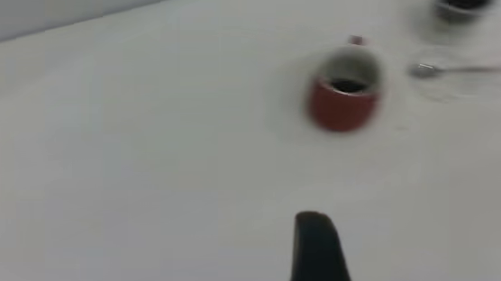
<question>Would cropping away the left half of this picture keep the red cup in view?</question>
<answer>yes</answer>
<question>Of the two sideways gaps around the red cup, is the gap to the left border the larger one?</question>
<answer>yes</answer>
